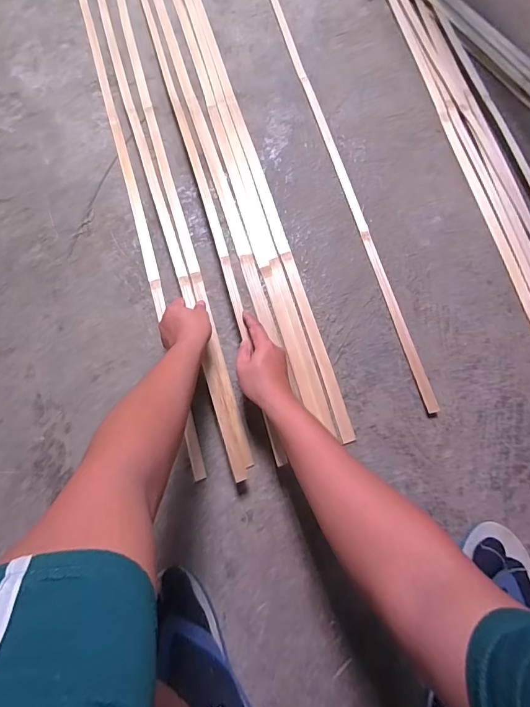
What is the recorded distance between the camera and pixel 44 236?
0.708 meters

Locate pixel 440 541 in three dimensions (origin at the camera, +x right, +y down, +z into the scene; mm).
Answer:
(165, 171, 398)

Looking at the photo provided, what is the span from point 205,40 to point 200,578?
110.2 centimetres

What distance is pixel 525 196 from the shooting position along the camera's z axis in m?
0.748

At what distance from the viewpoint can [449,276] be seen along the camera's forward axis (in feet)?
2.399

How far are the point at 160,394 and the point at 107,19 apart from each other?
0.992 m

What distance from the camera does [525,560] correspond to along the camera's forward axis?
62.7 cm

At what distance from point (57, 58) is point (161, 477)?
0.994m

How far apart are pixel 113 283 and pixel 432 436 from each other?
0.626 metres

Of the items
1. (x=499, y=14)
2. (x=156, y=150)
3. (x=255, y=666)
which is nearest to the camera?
(x=255, y=666)

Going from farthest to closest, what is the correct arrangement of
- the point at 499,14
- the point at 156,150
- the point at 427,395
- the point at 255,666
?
the point at 499,14 → the point at 156,150 → the point at 427,395 → the point at 255,666

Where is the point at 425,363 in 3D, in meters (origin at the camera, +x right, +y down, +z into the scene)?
(0.282, 0.009, 0.691)

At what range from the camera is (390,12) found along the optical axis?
83.2cm

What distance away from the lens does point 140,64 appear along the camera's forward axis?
0.785 metres

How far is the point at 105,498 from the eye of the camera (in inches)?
10.95

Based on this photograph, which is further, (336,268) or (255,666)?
(336,268)

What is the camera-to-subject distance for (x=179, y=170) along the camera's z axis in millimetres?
748

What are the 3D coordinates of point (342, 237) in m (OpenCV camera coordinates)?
(0.155, -0.239, 0.742)

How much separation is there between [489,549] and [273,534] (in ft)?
1.024

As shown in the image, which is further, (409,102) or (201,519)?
(409,102)

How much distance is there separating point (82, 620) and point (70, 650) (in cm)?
1.4

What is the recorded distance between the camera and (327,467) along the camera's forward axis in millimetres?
479

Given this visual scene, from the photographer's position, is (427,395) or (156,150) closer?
(427,395)
